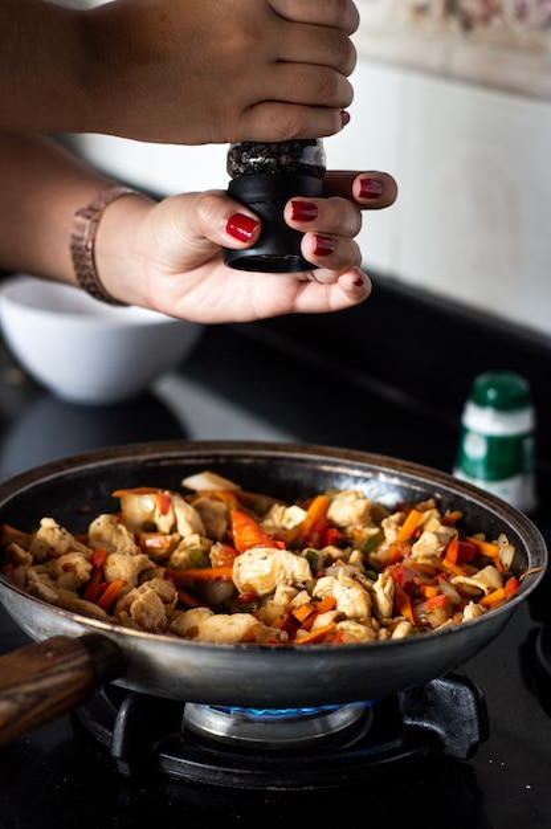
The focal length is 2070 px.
(1) How much does the cooked chicken chunk at 223,627 measure along its longest side? No need to be exact.
Solution: 52mm
(2) How long is the stove burner at 286,738 in actual size? No need to be exact.
Solution: 183mm
(3) I'd like to know the width of the black pepper mill at 272,196. No need to be exact.
Solution: 43mm
(4) whats closer to the camera the stove burner at 286,738 or the gold bracelet at 88,243
Solution: the stove burner
(5) Camera distance of the black pepper mill at 272,196? No need to be exact.
Solution: 944mm
